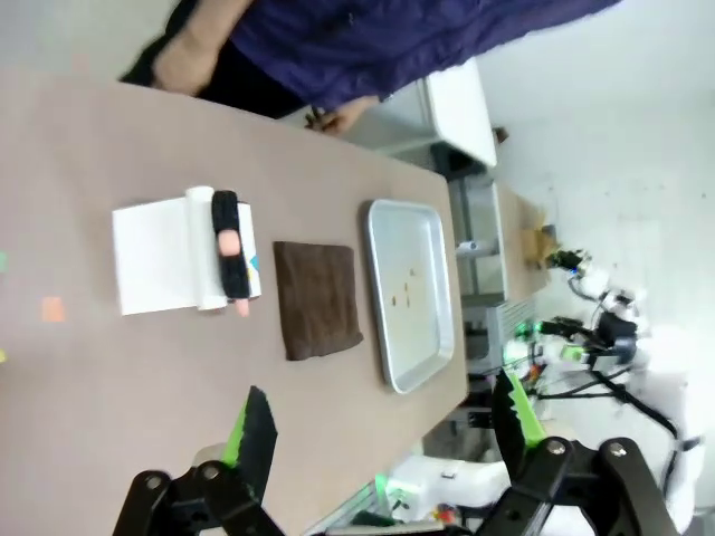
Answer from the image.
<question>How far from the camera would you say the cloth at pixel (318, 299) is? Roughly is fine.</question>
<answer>23 in.</answer>
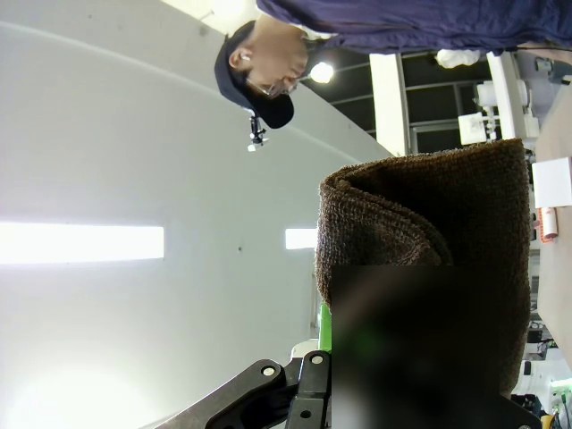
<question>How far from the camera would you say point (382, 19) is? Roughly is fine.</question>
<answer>20 in.</answer>
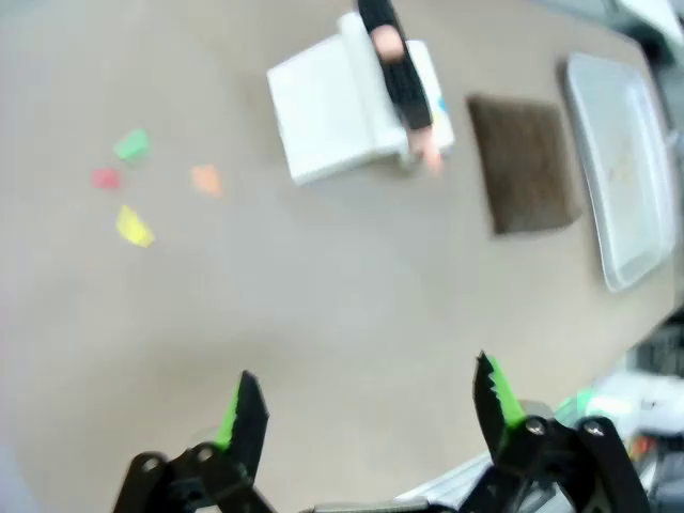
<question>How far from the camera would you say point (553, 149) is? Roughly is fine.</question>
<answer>19 in.</answer>
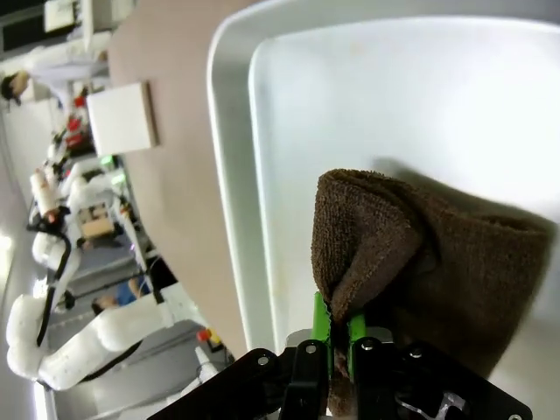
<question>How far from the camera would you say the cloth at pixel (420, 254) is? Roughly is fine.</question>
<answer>4 in.</answer>
